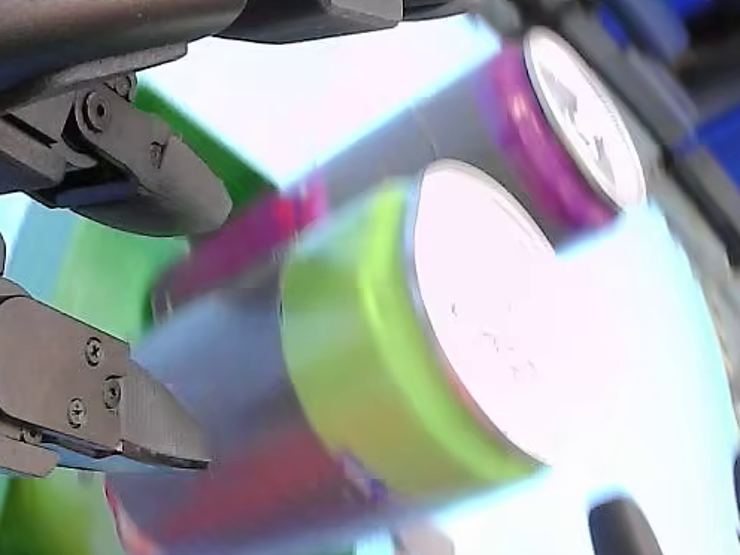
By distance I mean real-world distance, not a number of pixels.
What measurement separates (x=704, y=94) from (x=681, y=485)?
8.930 ft

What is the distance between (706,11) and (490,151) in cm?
296.1

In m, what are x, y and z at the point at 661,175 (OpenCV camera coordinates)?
(0.858, -0.305, 2.842)

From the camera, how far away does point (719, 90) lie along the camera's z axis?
3.061 metres

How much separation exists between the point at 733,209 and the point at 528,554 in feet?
10.156

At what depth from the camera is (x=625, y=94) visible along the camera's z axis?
2.925 metres

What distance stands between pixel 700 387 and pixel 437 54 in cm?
34.3

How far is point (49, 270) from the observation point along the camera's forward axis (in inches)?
9.89

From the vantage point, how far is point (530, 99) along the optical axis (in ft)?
0.775

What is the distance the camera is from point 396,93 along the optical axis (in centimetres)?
52.0

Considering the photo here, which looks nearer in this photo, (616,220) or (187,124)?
(616,220)

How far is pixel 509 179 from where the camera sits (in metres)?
0.238

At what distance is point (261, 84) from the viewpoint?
0.422 m

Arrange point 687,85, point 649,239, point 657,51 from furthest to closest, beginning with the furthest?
point 687,85 > point 657,51 > point 649,239

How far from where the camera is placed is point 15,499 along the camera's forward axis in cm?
22.9

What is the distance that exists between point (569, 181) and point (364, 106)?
0.262 meters

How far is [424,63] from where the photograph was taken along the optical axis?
56.8cm

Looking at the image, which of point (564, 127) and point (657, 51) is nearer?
point (564, 127)

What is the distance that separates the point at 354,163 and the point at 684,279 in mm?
615

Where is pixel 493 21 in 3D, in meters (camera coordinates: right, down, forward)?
(0.305, -0.632, 2.404)

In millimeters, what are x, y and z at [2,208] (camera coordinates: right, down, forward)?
(-107, -21, 279)

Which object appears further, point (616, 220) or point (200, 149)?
point (200, 149)

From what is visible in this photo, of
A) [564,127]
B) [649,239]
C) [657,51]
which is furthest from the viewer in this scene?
[657,51]
